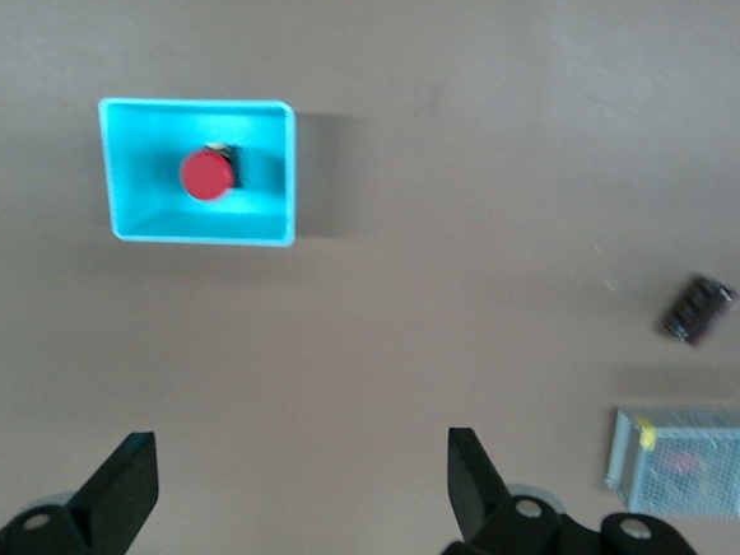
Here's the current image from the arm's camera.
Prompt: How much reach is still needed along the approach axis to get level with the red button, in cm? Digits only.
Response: 21.3

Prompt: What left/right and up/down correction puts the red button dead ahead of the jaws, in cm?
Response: 8.6 to the left / 10.5 up

